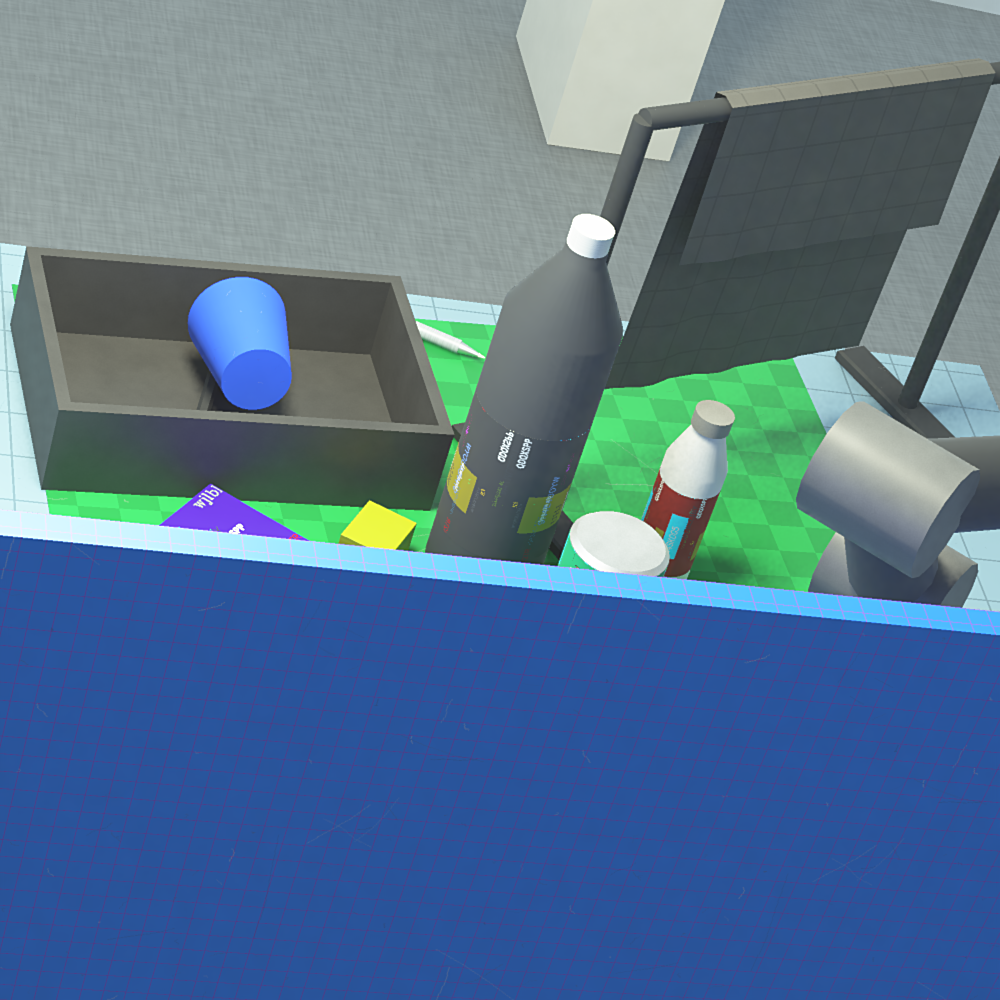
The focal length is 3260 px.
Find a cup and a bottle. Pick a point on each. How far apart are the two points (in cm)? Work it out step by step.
Cup: pixel (243, 340), depth ≈ 244.4 cm
Bottle: pixel (533, 406), depth ≈ 230.2 cm
Difference in the image plane ≈ 22.3 cm
Depth difference = 244.4 - 230.2 = 14.2 cm
Straight-line distance = √(difference in the image plane² + depth difference²) = √(22.3² + 14.2²) = 26.4 cm
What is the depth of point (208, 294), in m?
2.493
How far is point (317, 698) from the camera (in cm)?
172.8
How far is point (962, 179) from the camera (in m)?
4.549
